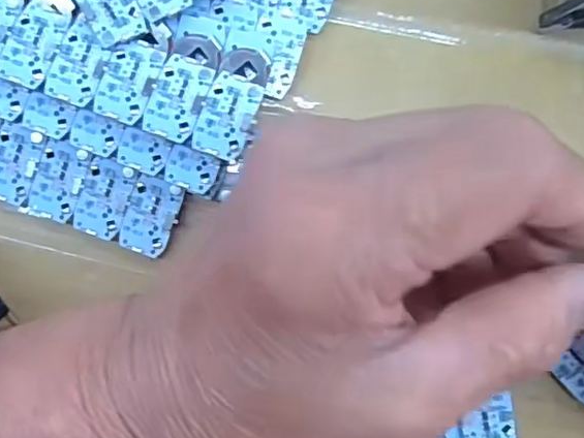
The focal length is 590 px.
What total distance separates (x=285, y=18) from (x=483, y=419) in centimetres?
15.8

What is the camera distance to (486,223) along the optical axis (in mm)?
121

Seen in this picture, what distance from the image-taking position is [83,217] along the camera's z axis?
0.684ft

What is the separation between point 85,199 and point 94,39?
2.24 inches

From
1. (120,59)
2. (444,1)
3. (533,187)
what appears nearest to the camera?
(533,187)

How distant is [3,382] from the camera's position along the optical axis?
0.153 meters

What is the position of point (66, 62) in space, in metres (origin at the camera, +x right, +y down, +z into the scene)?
(-0.079, -0.055, 0.197)

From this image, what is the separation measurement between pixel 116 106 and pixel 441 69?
119 millimetres

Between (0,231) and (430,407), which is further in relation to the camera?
(0,231)

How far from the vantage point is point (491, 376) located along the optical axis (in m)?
0.137

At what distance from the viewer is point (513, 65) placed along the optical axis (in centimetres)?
22.5

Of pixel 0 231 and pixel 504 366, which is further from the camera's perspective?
pixel 0 231

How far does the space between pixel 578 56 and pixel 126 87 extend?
0.160 m

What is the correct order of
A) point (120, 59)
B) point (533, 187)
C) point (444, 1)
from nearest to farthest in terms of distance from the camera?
point (533, 187) < point (120, 59) < point (444, 1)

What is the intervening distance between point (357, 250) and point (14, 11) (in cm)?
16.1

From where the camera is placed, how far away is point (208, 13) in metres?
0.210

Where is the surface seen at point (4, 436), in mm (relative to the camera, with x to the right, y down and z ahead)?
(-75, 57, 145)

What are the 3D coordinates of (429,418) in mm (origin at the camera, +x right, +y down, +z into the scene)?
(29, 44, 134)

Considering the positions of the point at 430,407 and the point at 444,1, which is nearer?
the point at 430,407

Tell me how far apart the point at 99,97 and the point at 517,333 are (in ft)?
0.478

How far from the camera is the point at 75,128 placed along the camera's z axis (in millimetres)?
200

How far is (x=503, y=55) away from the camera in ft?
0.736

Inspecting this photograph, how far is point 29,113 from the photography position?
19.9cm
